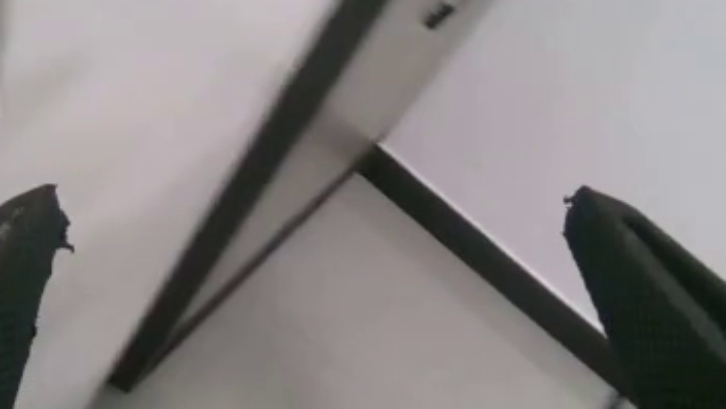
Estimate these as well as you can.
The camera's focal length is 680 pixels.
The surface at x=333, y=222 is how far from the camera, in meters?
That's 1.274 meters.
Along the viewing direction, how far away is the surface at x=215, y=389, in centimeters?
89.6 centimeters, roughly.
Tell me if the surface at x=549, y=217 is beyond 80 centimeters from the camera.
Yes.
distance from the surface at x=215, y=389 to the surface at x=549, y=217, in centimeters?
It comes to 77.6 centimeters.
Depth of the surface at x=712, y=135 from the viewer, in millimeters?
1226 millimeters from the camera.
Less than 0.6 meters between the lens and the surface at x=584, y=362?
No.
